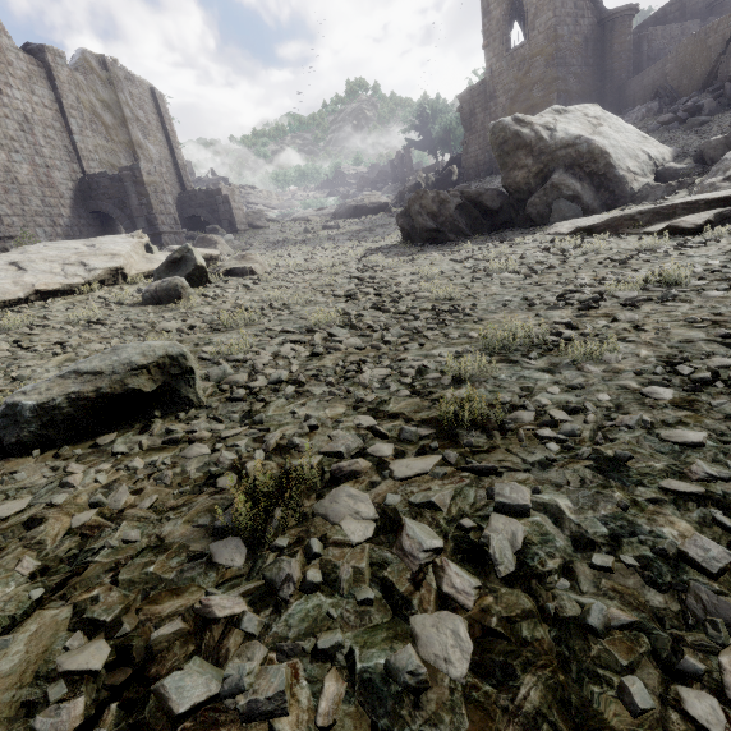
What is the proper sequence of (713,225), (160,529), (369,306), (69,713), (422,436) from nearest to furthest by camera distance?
(69,713)
(160,529)
(422,436)
(369,306)
(713,225)

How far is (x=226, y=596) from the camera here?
126 centimetres

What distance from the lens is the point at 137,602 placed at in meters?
1.32

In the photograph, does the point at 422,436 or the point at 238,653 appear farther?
the point at 422,436

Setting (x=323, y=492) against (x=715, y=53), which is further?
(x=715, y=53)

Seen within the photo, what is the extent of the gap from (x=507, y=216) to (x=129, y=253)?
1094cm

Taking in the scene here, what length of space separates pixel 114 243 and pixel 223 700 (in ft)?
39.6

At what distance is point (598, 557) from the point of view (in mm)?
1223

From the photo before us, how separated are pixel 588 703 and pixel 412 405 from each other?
1623 millimetres

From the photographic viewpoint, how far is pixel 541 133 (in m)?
12.0

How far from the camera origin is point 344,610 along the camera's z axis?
1.20 meters

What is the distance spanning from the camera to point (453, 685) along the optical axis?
0.97 meters

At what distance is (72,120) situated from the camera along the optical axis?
19.2 m

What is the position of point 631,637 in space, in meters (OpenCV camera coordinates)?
(0.67, 0.68, 1.02)

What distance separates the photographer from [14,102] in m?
16.6

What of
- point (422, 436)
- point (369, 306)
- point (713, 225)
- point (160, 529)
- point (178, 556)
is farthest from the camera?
point (713, 225)

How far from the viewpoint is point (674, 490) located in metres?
1.45

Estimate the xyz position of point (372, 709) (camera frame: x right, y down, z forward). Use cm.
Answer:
(2, 79, 95)

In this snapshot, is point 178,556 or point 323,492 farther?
point 323,492

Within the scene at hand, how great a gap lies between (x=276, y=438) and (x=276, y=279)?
7.28m

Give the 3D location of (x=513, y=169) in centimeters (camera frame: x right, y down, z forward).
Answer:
(458, -608, 1257)

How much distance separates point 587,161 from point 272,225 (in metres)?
26.1

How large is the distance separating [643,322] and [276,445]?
301 cm
